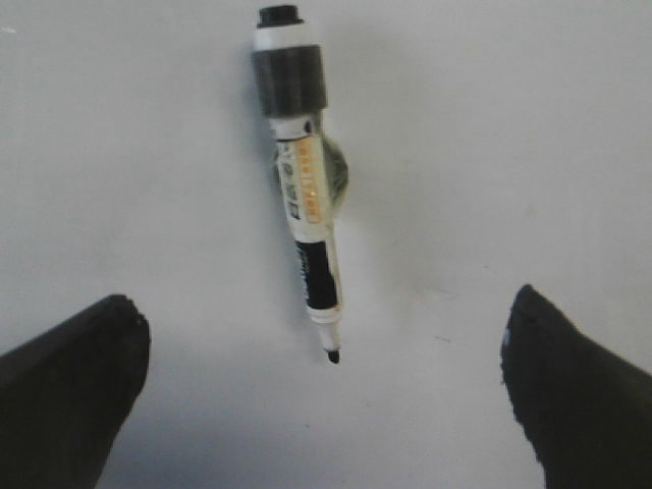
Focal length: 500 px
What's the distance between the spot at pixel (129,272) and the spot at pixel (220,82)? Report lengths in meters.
approx. 0.098 meters
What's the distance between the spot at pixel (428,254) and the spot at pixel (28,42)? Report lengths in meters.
approx. 0.179 meters
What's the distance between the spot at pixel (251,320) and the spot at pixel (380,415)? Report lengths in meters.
approx. 0.084 meters
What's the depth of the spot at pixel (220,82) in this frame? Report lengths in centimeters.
approx. 19.2 centimeters
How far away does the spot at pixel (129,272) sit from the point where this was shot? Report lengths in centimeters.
approx. 22.9 centimeters
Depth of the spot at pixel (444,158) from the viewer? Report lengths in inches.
approx. 7.9 inches
